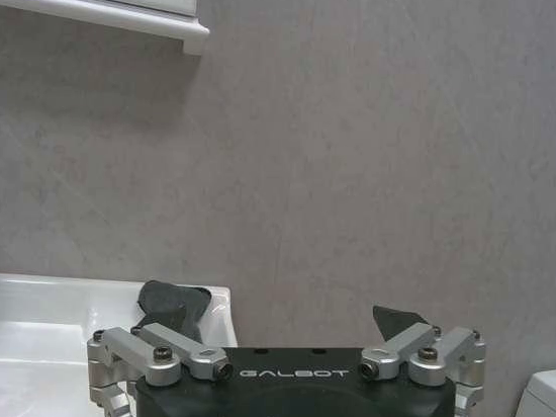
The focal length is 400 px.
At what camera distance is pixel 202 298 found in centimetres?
60.4

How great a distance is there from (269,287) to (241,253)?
8.3 centimetres

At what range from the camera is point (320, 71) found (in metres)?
0.644

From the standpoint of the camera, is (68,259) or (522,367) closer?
(68,259)

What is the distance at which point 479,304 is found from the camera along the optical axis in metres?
0.804

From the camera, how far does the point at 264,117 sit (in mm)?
638

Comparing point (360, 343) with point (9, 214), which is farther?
point (360, 343)

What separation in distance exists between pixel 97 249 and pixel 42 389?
21.3 cm

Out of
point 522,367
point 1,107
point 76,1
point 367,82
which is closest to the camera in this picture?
point 76,1

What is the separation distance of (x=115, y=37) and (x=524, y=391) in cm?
106.3

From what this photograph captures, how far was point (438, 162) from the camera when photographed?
2.364 feet

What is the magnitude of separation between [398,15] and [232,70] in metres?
0.288

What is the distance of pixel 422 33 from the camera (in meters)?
0.669

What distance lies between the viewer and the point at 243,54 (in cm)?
61.1

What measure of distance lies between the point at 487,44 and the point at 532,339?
0.614 metres

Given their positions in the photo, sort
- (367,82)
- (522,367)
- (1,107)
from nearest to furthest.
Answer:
(1,107) → (367,82) → (522,367)

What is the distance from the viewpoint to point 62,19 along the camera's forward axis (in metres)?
0.543

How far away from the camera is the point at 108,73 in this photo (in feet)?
1.874

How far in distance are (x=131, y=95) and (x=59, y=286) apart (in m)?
0.315

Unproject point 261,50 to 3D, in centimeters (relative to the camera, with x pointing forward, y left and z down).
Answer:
(61.7, 2.6, -24.5)

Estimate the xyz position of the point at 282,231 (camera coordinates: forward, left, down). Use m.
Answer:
(0.681, -0.007, 0.039)

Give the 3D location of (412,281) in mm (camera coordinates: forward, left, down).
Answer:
(758, -257, 141)

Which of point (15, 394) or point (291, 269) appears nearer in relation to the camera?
point (15, 394)
